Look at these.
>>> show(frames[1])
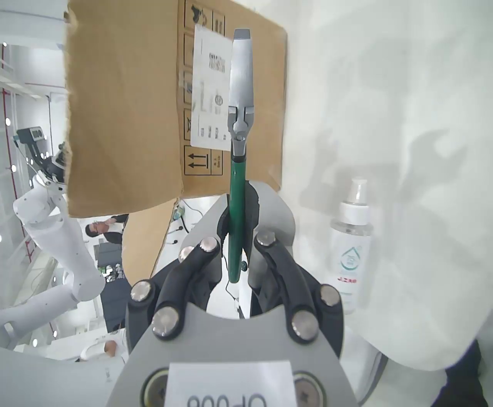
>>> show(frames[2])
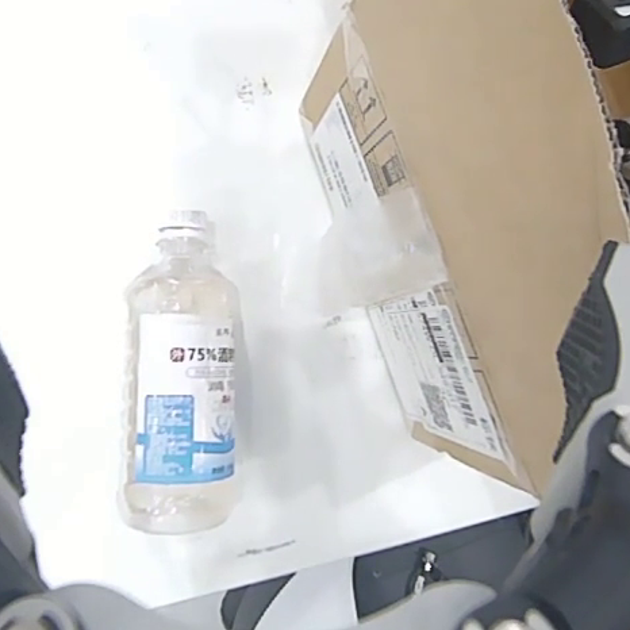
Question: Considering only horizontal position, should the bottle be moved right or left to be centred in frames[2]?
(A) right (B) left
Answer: (A) right

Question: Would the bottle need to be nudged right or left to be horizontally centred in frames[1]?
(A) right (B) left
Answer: (B) left

